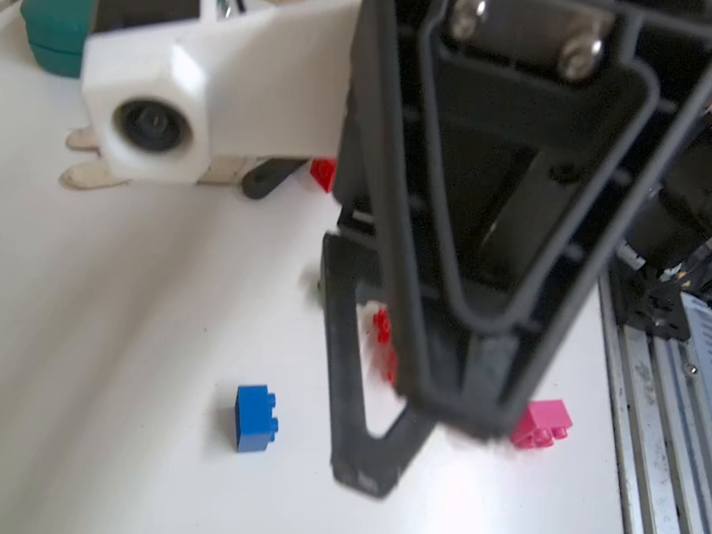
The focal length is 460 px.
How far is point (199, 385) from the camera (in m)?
0.326
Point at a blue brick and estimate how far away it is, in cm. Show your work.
Position in the image: (253, 410)
Edge pixels: (254, 386), (257, 451)
Size in the image = √((257 − 254)² + (451 − 386)²) = 65 px
Real size ≈ 4.0 cm
Distance from the camera = focal length × real size / size in the image = 460 × 4.0 / 65 = 28.3 cm
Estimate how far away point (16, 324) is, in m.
0.325
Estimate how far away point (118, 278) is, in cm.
36.1
